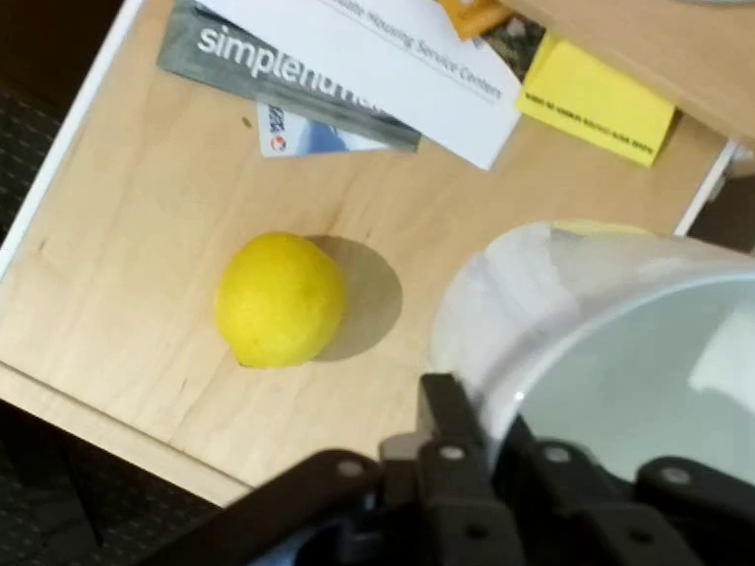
In image coordinates where y increases downward, which object has the bigger y value: the yellow packet at (590,101) or the lemon?
[A] the yellow packet
[B] the lemon
Answer: [B] the lemon
An arrow drawn on the photo from the yellow packet at (590,101) to the lemon points which way horizontally, left or right?
[A] right
[B] left
Answer: [B] left
If the image is read out row by row starting from the top, is the lemon reached after the yellow packet at (590,101)?
[A] yes
[B] no
Answer: [A] yes
Which of the yellow packet at (590,101) or the lemon would a right-to-left scan of the image pass over second?
[A] the lemon
[B] the yellow packet
Answer: [A] the lemon
